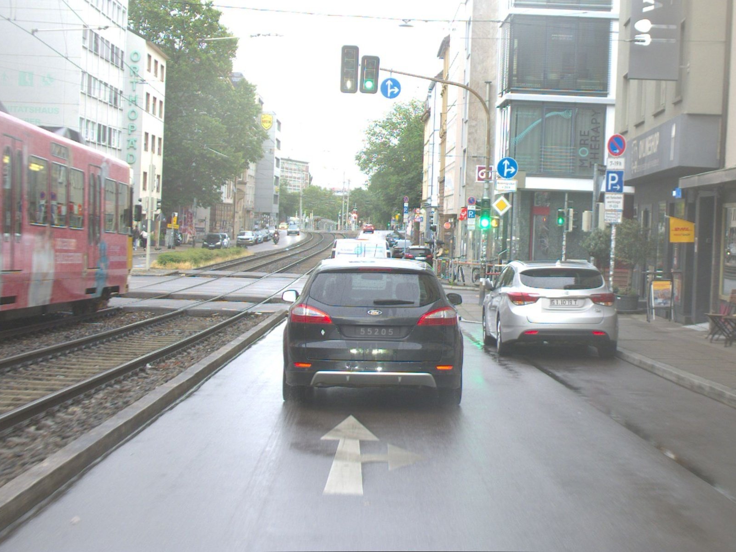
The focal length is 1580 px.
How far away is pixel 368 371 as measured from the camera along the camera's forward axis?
14602mm

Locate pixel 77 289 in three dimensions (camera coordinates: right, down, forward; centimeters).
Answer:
(-524, 23, 2845)

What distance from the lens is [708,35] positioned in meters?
29.9

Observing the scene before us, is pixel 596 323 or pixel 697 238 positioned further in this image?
pixel 697 238

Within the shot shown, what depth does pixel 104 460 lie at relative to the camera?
36.4ft

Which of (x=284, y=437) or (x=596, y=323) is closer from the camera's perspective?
(x=284, y=437)

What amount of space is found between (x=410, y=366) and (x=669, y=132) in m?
22.3

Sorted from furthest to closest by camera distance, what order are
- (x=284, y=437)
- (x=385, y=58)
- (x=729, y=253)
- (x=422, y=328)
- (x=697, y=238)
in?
(x=385, y=58) → (x=697, y=238) → (x=729, y=253) → (x=422, y=328) → (x=284, y=437)

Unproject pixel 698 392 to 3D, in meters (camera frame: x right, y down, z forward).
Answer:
(3.95, 1.38, 18.77)

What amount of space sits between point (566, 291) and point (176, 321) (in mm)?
13263

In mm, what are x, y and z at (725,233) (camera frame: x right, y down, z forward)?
(7367, -865, 32419)

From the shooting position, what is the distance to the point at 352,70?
43.2 metres

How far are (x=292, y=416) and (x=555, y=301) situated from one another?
31.1 ft

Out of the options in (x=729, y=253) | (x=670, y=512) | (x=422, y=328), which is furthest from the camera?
(x=729, y=253)

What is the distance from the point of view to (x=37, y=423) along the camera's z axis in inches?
546

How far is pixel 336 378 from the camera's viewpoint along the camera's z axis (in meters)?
14.7

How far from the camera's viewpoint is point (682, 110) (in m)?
33.4

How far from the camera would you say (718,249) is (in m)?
32.5

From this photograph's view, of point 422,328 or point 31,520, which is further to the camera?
point 422,328

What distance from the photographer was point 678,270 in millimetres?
37524

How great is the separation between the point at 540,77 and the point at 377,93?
61.7 ft

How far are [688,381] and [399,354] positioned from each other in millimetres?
6420

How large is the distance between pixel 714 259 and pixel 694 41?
484 cm
